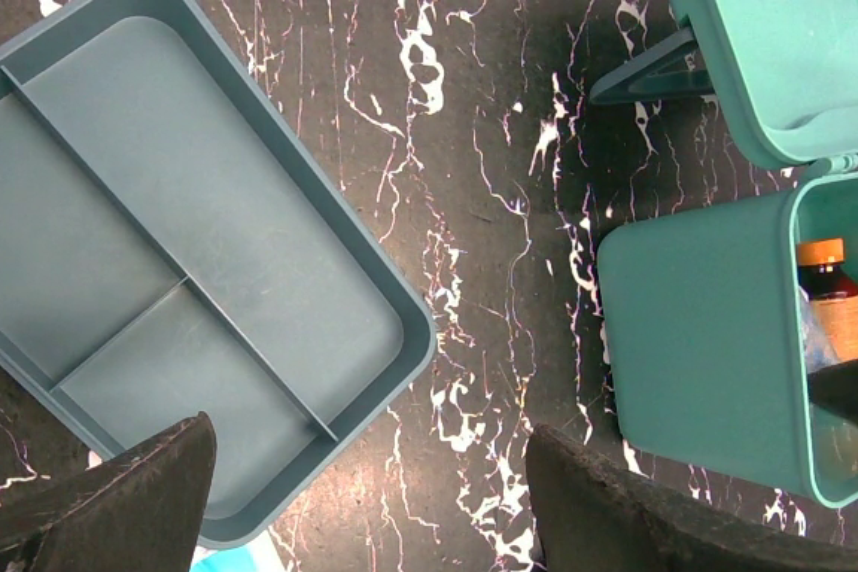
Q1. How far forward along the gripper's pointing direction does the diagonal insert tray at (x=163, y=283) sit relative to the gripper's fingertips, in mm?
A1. 119 millimetres more.

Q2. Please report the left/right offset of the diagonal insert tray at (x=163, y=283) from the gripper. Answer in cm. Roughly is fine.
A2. Approximately 10 centimetres to the left.

